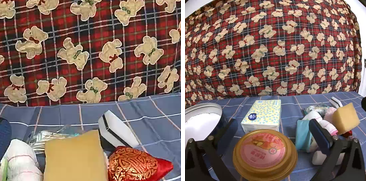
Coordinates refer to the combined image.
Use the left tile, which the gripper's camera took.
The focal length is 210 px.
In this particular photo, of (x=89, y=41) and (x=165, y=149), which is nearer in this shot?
(x=165, y=149)

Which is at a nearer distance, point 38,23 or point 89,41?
point 38,23

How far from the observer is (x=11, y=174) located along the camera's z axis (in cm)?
20.6

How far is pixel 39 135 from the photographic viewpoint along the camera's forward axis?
12.34 inches

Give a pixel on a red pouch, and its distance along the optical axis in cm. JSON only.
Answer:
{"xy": [134, 168], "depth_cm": 22.6}

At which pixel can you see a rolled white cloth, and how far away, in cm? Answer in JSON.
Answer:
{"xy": [23, 168], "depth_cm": 20.7}

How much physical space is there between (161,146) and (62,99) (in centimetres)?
27.5

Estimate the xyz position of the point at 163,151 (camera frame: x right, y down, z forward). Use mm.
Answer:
(114, 100, 304)

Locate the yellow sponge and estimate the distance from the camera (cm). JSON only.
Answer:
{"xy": [74, 168], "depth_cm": 17.5}

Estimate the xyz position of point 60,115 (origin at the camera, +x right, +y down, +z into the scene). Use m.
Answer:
(-0.065, 0.055, 0.443)

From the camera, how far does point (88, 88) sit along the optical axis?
0.51 metres

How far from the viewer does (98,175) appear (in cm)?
16.8

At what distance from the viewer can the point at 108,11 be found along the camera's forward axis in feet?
1.48

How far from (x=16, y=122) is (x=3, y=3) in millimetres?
256

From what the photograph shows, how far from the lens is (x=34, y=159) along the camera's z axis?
236 mm

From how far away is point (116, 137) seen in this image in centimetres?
29.3

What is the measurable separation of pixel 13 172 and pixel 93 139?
0.327ft

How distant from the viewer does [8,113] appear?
434mm

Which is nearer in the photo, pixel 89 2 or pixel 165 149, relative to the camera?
pixel 165 149

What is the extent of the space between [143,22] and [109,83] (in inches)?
6.83
